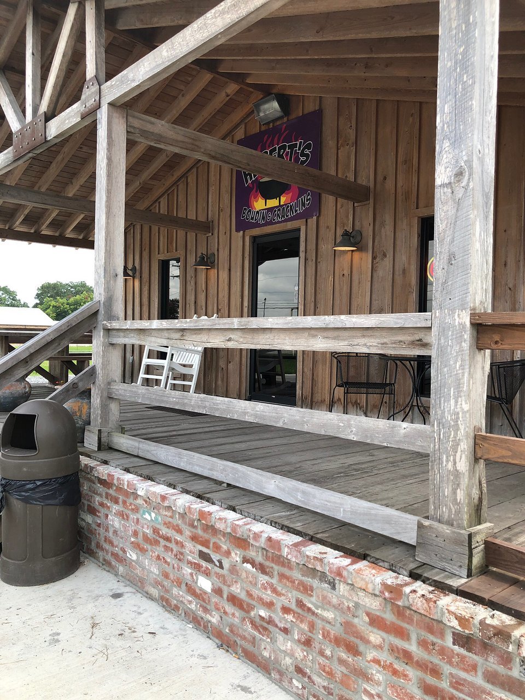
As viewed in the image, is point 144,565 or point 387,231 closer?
point 144,565

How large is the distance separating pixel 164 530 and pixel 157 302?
5469 mm

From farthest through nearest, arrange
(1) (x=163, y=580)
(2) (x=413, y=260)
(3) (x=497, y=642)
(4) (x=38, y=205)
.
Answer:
(4) (x=38, y=205) > (2) (x=413, y=260) > (1) (x=163, y=580) > (3) (x=497, y=642)

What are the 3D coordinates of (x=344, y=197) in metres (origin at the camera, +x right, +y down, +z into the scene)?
(0.74, -1.38, 4.92)

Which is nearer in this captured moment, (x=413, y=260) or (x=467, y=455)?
(x=467, y=455)

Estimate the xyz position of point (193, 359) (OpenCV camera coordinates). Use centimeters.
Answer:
(-78, 11, 620)

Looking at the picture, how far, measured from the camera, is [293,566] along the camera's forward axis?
2059 mm

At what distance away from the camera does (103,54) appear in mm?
3723

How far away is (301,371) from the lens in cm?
578

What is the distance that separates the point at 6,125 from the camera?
6.34m

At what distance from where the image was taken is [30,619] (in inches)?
103

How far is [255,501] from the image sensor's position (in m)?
2.49

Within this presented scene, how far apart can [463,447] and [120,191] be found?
2.75 m

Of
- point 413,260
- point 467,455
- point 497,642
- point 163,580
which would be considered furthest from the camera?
point 413,260

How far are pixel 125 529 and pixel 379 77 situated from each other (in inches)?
146

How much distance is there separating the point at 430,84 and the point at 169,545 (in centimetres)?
358

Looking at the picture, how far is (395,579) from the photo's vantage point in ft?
5.69

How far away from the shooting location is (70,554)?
3102mm

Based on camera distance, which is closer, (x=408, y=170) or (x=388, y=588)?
(x=388, y=588)

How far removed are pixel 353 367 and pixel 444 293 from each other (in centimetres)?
300

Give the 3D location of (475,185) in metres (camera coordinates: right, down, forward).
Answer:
(0.67, -0.52, 1.71)

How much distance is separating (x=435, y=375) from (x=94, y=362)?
7.98 feet

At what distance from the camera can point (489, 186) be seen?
1.77m
